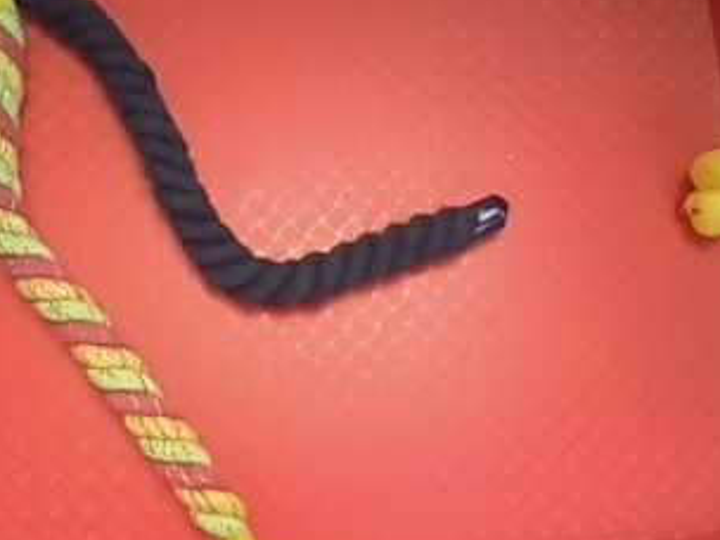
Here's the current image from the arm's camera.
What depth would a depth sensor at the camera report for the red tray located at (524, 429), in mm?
The red tray located at (524, 429) sits 290 mm from the camera.
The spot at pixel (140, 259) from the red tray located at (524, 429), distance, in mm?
Between the spot at pixel (140, 259) and the red tray located at (524, 429), the distance is 156 mm.
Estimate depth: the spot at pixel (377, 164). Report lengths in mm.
The picture puts the spot at pixel (377, 164) at a depth of 307 mm.
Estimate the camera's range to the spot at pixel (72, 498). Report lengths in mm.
From where the picture was taken, the spot at pixel (72, 498) is about 268 mm away.
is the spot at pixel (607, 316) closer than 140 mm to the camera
Nope.
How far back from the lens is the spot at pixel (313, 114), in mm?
In camera coordinates, the spot at pixel (313, 114) has a depth of 309 mm.
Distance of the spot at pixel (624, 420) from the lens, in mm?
The range from the camera to the spot at pixel (624, 420) is 294 mm.
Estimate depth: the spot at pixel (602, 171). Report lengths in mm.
In this image, the depth of the spot at pixel (602, 171) is roughly 316 mm.
